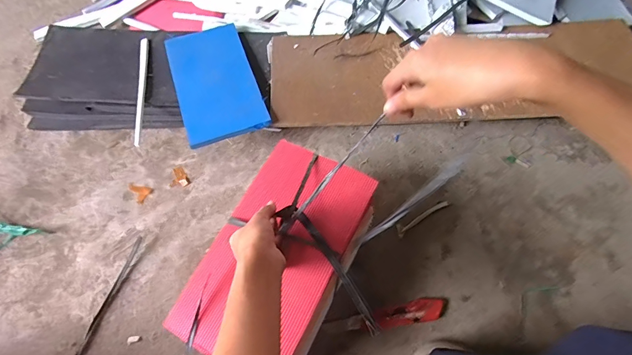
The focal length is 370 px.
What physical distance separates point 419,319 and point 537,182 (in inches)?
13.00

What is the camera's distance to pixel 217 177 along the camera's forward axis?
0.687m

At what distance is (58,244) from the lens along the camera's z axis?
624 mm

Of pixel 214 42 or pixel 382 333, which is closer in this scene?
pixel 382 333

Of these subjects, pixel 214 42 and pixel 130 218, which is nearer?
pixel 130 218

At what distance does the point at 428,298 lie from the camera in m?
0.588

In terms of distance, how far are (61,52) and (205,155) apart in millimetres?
376

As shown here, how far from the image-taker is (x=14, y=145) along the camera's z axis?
0.713 metres

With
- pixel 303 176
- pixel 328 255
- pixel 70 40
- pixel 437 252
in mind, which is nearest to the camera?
pixel 328 255

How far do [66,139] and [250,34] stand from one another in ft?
1.449

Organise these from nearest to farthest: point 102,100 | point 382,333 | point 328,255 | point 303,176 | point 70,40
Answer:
1. point 328,255
2. point 303,176
3. point 382,333
4. point 102,100
5. point 70,40

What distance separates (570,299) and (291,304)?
0.453 metres

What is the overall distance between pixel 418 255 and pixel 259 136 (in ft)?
1.221

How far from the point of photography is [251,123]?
64.5 cm

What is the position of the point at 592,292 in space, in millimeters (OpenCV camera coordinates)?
(431, 180, 594)

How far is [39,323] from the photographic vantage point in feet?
1.839

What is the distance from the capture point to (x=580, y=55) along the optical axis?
772mm

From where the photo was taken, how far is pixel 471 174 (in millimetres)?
712

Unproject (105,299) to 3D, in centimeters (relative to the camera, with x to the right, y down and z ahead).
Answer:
(-34.4, 20.0, 57.5)

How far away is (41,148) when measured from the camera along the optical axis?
27.96 inches

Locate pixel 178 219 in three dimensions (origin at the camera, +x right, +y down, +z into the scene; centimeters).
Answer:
(-24.7, 7.6, 64.3)

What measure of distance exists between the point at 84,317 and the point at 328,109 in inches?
21.01

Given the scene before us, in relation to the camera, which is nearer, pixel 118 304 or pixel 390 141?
pixel 118 304
